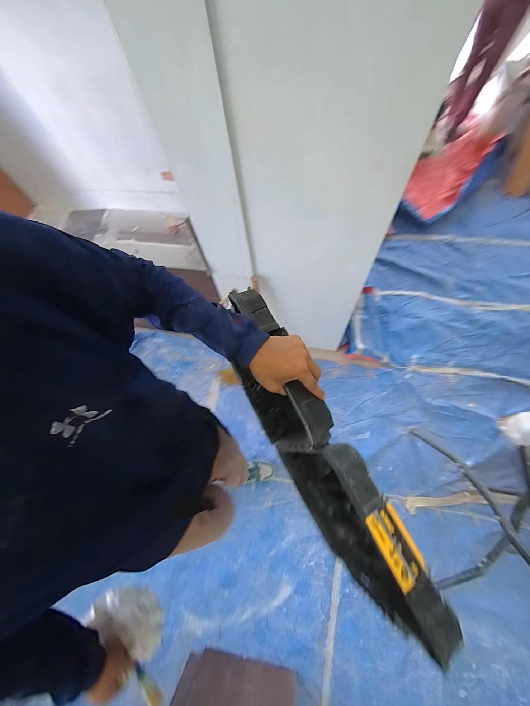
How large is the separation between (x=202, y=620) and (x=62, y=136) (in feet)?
7.339

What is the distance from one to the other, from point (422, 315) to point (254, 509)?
1.556 meters

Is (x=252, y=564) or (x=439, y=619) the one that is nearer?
(x=439, y=619)

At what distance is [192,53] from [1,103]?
40.20 inches

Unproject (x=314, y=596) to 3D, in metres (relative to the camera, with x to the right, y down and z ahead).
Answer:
(0.224, 1.108, 1.157)

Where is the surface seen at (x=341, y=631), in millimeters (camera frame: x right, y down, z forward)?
(338, 1228, 1122)

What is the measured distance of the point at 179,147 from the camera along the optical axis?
1.003m

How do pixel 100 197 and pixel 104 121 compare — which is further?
pixel 100 197

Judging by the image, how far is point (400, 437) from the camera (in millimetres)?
1395

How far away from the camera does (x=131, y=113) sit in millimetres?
923

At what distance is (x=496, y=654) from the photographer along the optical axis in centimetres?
105.9

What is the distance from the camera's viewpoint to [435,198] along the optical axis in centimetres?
212.1

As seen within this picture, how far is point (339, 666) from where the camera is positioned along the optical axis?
1.074 m

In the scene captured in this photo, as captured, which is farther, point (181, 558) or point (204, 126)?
point (181, 558)

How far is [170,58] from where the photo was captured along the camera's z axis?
2.212ft

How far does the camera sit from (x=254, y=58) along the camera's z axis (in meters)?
0.564

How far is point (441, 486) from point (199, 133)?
191.3cm

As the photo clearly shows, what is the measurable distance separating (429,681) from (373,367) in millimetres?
1351

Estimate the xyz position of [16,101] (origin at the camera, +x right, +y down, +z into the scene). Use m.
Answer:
(-0.996, -1.007, 1.021)

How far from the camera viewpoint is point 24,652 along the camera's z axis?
375 millimetres

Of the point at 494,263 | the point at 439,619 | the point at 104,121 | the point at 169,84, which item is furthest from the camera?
the point at 494,263

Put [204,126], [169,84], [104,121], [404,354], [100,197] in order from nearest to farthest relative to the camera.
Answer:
1. [169,84]
2. [204,126]
3. [104,121]
4. [100,197]
5. [404,354]

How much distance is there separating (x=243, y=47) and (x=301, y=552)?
5.785 ft
